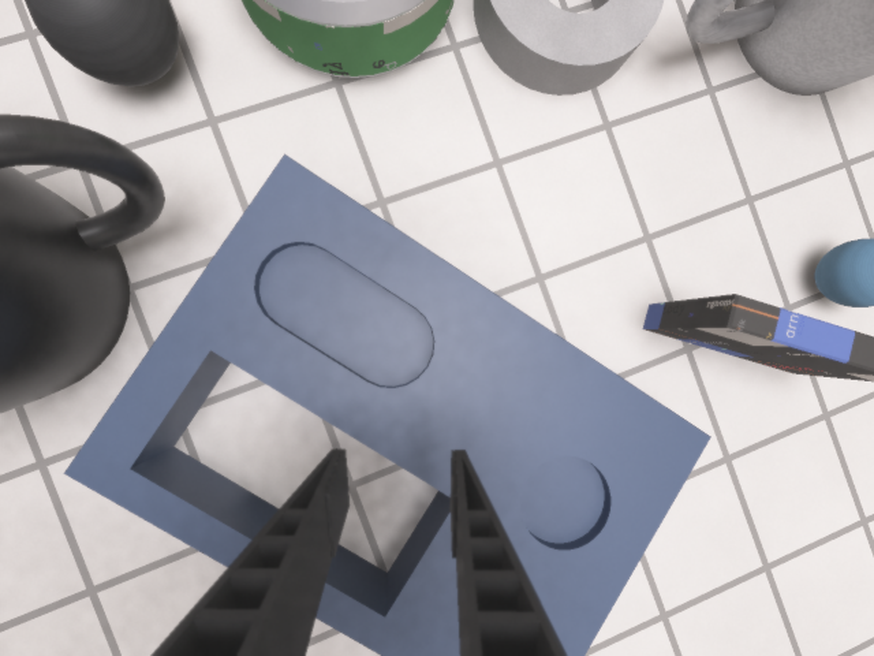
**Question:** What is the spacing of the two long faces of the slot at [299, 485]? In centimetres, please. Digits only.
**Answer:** 4.4

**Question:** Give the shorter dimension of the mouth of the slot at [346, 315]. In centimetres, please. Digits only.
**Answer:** 2.9

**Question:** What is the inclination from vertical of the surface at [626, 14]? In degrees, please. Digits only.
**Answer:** 90

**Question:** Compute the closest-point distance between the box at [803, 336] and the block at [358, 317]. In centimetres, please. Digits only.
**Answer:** 2.7

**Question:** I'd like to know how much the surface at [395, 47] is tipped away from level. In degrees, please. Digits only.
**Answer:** 90

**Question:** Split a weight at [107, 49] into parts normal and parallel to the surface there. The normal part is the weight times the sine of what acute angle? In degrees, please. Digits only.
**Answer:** 26

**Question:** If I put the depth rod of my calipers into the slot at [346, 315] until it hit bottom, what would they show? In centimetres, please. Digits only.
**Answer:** 0.5

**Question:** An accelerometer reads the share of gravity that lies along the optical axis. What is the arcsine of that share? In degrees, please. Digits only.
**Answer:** 85

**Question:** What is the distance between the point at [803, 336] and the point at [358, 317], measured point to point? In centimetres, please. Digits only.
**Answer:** 14.3

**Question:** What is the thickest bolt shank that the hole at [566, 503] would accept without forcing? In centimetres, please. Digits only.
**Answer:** 3.2

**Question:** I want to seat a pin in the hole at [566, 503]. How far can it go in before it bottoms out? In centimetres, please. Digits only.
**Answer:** 0.5

